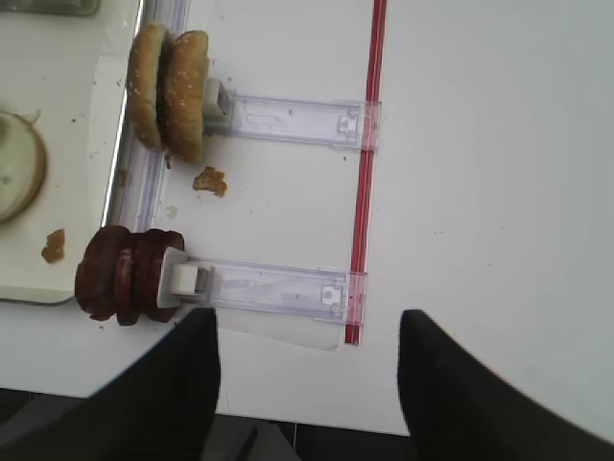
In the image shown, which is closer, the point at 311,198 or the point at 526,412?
the point at 526,412

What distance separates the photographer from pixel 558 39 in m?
0.383

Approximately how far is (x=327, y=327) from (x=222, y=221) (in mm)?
112

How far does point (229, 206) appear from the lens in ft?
1.177

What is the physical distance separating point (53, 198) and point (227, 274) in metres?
0.146

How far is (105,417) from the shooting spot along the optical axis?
7.2 centimetres

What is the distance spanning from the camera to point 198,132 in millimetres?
303

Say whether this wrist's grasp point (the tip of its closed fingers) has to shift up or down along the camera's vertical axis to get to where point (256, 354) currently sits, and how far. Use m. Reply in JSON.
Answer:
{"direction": "down", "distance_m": 0.067}

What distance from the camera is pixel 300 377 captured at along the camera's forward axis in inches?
13.20

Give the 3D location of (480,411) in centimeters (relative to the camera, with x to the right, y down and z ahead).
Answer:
(2.6, 3.0, 7.3)

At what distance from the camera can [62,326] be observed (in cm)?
34.3

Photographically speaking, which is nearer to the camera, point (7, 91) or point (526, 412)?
point (526, 412)

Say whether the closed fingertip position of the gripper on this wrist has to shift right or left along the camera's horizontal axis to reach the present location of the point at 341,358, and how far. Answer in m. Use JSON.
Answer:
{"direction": "right", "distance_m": 0.023}

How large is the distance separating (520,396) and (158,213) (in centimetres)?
31.9

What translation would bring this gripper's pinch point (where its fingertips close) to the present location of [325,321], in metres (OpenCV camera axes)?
(0.012, 0.044, 0.223)

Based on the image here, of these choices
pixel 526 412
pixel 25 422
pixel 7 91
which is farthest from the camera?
pixel 7 91

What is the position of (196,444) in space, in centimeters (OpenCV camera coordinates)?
(-2.4, 4.8, 10.0)

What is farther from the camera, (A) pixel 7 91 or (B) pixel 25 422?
(A) pixel 7 91

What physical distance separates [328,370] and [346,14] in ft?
0.922

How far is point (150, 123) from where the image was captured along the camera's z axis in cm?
29.3

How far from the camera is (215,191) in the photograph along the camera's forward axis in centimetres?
36.1

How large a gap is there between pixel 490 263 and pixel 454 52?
17.1 centimetres

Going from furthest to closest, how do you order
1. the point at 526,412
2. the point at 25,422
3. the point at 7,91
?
the point at 7,91, the point at 25,422, the point at 526,412

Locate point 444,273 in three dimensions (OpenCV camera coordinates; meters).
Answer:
(0.100, 0.043, 0.349)

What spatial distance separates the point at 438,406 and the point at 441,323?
26.8 centimetres

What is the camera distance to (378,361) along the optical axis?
0.337 metres

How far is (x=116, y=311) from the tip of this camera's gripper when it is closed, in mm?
219
